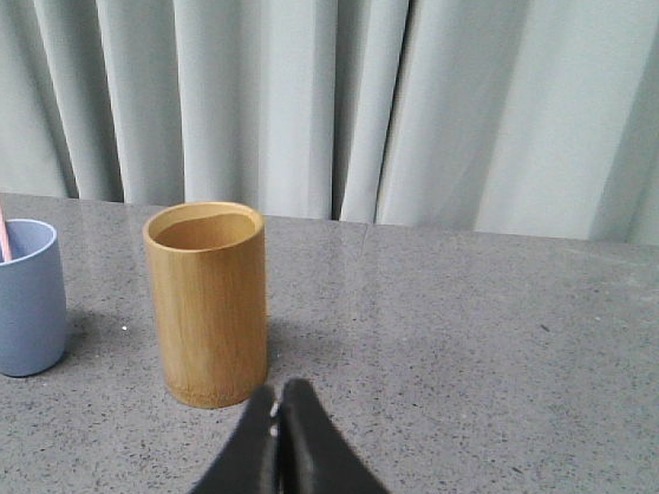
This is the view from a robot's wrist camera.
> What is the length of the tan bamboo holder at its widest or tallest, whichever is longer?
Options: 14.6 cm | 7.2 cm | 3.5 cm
14.6 cm
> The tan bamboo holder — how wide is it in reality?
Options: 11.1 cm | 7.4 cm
7.4 cm
